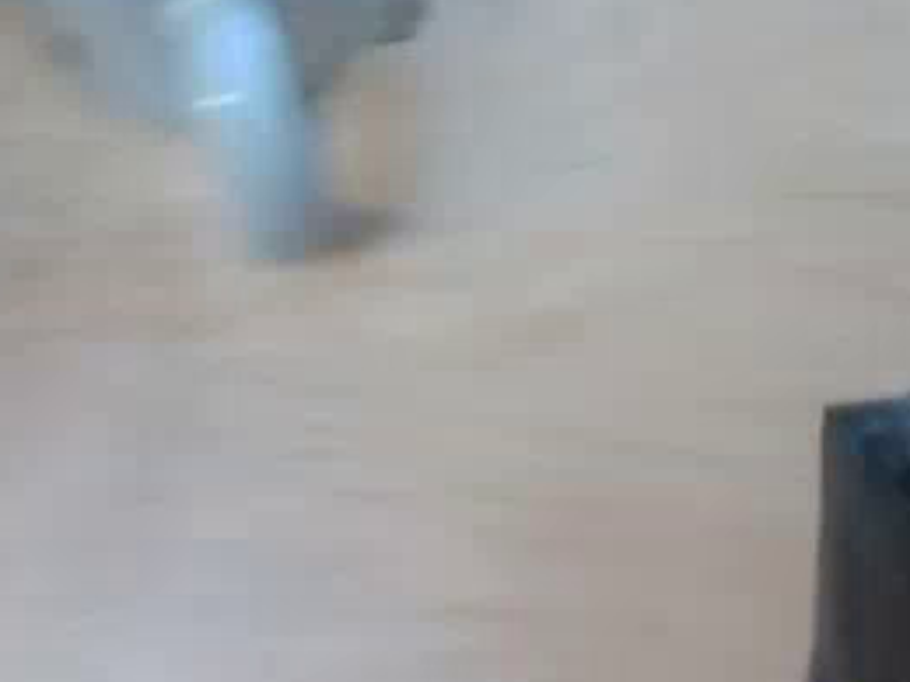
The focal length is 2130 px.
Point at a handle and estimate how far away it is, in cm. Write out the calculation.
Position in the image: (243, 75)
Opposite edges: (206, 132), (305, 108)
Size in the image = √((305 − 206)² + (132 − 108)²) = 102 px
Real size ≈ 1.9 cm
Depth = focal length × real size ÷ size in the image = 2130 × 1.9 ÷ 102 = 39.7 cm
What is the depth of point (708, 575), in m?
0.42
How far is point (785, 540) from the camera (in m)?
0.42
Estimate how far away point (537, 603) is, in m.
0.42
